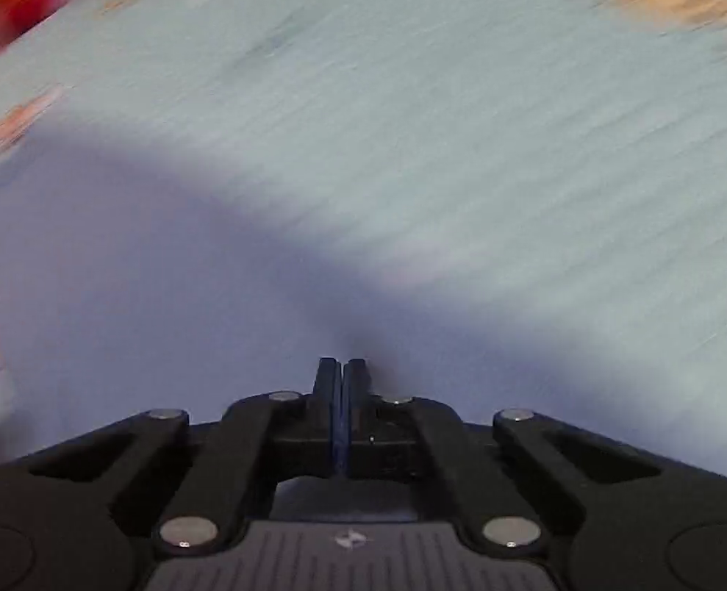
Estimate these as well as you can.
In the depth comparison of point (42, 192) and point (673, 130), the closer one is point (673, 130).
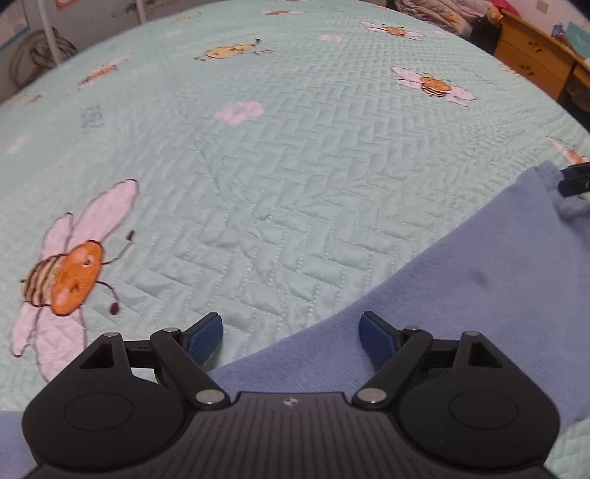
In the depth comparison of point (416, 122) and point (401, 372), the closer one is point (401, 372).
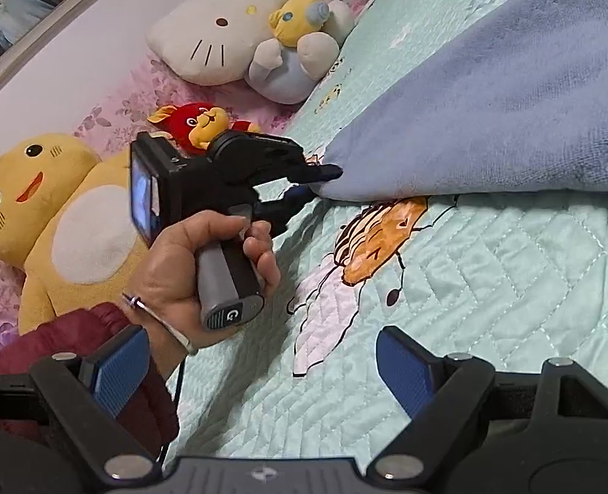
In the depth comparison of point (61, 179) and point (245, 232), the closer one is point (245, 232).
